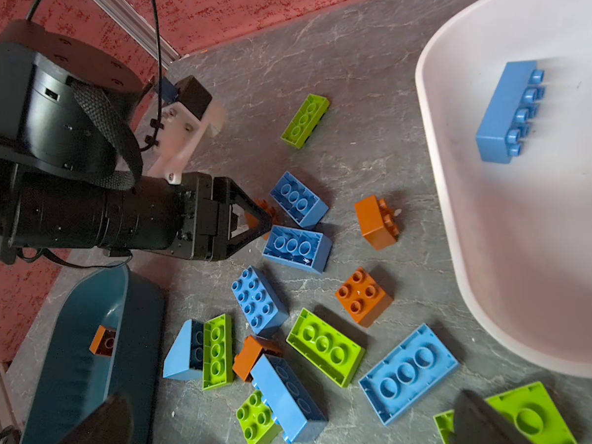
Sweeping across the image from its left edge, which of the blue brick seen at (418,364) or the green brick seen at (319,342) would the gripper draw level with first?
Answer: the green brick
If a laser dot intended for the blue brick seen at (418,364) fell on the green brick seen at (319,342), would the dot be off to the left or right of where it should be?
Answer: left
